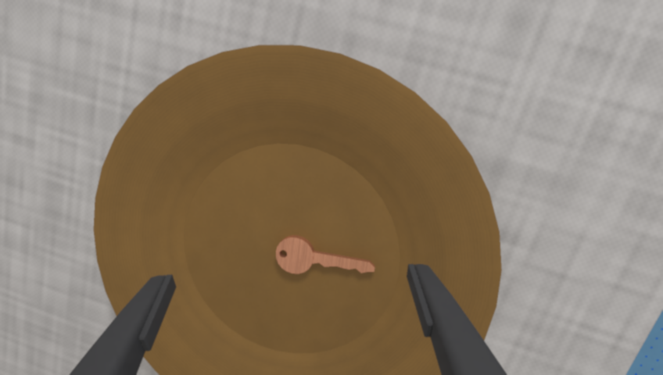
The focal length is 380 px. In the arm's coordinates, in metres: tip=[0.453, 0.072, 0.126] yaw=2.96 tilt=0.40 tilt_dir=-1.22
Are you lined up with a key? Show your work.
Key: pixel (308, 256)
Going straight down, the gripper lands at: (326, 220)
Offset right in the picture ≈ -0.009 m
Offset up in the picture ≈ -0.018 m
Picture right, in the arm's axes = (cos(yaw), sin(yaw)) = (cos(2.96), sin(2.96)) = (-0.984, 0.181)
Picture up, in the arm's axes = (-sin(yaw), cos(yaw)) = (-0.181, -0.984)
Move = offset right × picture right + offset up × picture up = -0.009 × (-0.984, 0.181) + (-0.018) × (-0.181, -0.984) = (0.012, 0.016) m
Goal = tip + move = (0.453, 0.072) + (0.012, 0.016) = (0.465, 0.088) m
Length of the move = √(0.012² + 0.016²) = 0.02000 m
Lined up (within 0.02 m)? 0.02000 ≥ 0.02, so no
